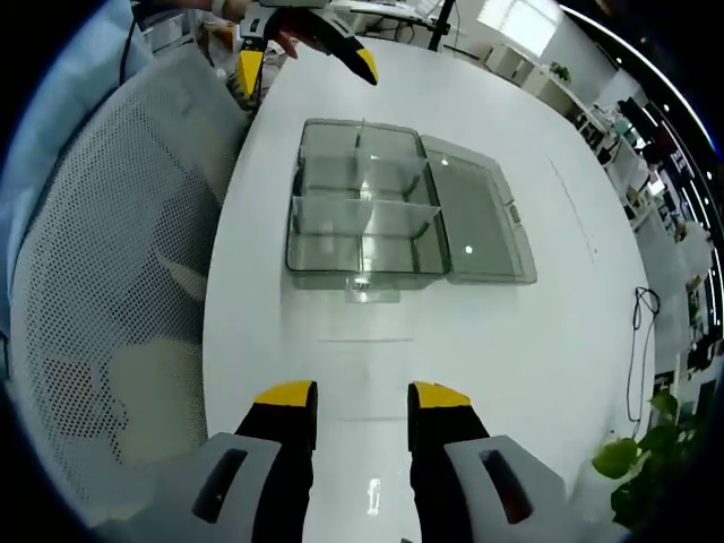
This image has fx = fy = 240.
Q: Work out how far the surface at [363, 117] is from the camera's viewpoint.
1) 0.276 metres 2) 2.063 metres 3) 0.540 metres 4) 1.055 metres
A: 1) 0.276 metres
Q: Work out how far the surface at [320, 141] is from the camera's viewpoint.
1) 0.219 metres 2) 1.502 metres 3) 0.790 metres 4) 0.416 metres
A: 1) 0.219 metres
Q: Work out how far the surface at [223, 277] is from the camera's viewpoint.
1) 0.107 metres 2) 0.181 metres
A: 2) 0.181 metres
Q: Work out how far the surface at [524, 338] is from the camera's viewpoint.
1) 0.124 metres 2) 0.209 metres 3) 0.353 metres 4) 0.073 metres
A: 2) 0.209 metres
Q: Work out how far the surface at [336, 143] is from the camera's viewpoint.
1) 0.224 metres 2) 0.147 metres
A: 1) 0.224 metres
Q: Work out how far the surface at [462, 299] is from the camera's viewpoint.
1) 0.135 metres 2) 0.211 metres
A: 2) 0.211 metres
